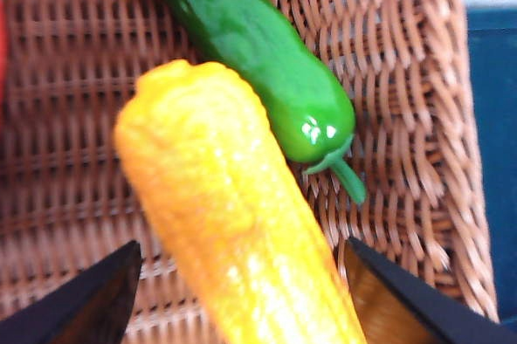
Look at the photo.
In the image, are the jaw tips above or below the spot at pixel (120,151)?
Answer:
Below.
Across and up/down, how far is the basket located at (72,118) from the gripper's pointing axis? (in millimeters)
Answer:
65 mm left; 31 mm up.
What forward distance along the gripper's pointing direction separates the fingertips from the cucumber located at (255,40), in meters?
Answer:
0.036 m.
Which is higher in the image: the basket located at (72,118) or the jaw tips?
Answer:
The basket located at (72,118).
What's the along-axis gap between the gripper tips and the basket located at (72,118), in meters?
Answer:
0.039 m.
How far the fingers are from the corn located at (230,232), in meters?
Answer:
0.014 m.
